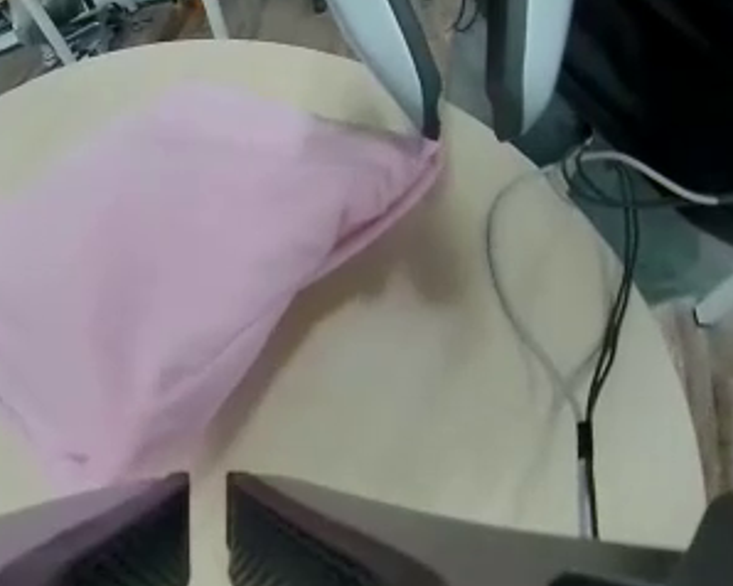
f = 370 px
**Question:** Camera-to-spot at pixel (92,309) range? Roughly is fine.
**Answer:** 170 mm

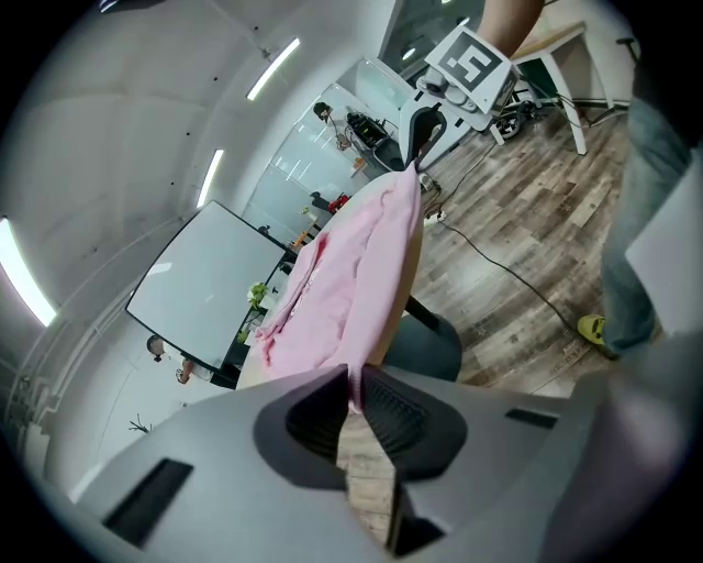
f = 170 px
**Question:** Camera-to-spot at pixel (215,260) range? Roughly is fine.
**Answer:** 1111 mm

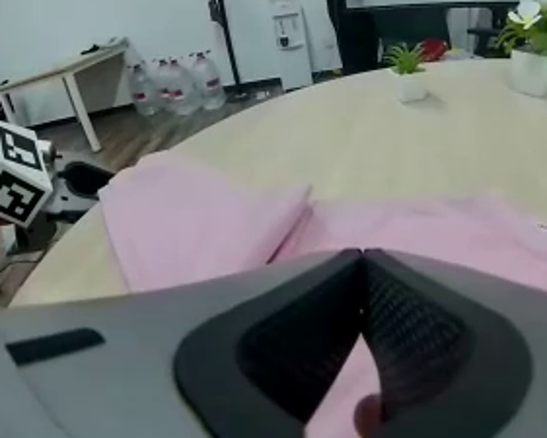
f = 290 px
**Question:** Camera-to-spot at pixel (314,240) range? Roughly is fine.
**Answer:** 255 mm

